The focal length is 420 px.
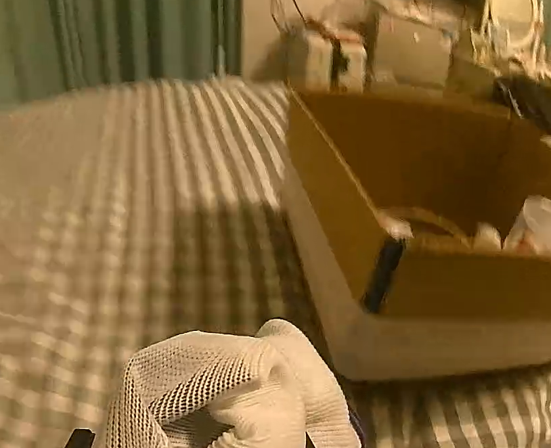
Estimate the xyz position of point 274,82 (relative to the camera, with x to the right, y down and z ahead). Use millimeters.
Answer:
(22, -755, 2131)

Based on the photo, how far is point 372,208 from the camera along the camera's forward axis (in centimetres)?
16.6

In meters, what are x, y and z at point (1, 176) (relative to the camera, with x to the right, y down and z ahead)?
(-0.268, -0.064, 0.357)

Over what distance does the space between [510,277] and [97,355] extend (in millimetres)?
224

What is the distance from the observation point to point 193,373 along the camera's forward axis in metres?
0.089

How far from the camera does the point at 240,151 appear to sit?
417mm

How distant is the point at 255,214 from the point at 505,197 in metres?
0.237

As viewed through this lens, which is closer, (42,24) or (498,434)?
(498,434)

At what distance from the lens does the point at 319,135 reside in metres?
0.226

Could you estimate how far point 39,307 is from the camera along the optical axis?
0.771ft

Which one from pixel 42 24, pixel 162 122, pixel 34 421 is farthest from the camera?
pixel 42 24

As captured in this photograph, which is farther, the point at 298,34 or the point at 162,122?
the point at 298,34

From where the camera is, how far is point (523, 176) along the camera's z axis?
0.329 meters

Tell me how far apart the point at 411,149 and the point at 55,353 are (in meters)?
0.308

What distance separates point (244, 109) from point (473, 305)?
406mm

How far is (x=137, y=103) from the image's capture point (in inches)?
20.54

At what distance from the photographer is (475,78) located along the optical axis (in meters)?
1.847

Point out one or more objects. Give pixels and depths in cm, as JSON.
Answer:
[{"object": "cardboard box", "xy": [496, 282], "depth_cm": 16.8}]
